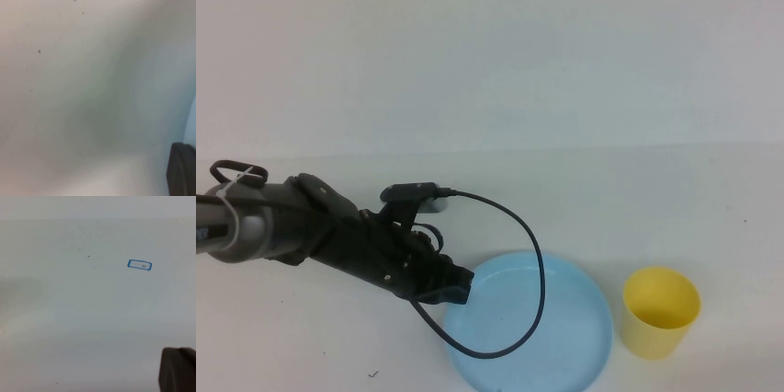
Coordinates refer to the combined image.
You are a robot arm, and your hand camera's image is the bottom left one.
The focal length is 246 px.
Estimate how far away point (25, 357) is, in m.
0.270
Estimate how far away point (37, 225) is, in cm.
50.8
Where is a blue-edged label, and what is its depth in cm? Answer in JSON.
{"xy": [139, 264], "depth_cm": 39.3}
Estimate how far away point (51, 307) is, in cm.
32.6
